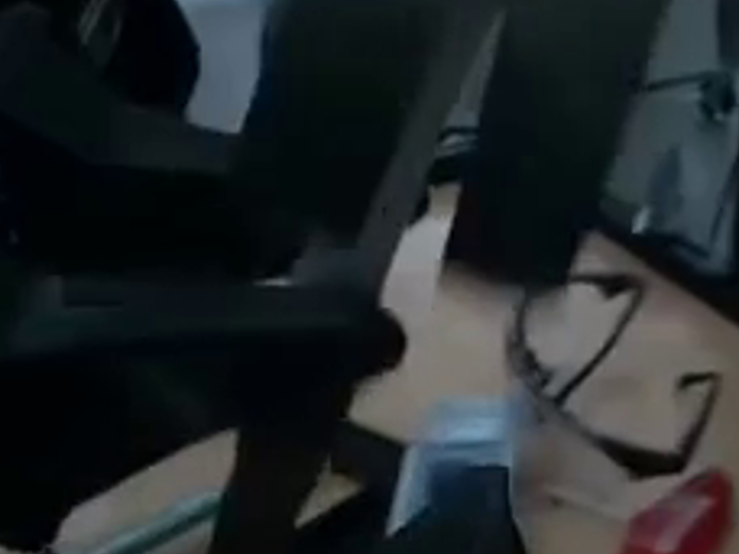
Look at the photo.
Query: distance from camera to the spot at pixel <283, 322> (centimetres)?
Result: Roughly 16.7 centimetres.
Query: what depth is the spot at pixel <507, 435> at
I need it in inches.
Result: Roughly 17.1 inches.
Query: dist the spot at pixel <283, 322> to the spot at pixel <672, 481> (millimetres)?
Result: Roughly 284 millimetres.
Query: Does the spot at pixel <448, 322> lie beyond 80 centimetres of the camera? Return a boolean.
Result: False
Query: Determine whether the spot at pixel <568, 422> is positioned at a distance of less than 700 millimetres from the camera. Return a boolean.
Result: True
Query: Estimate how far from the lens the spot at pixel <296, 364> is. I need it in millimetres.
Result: Roughly 173 millimetres.
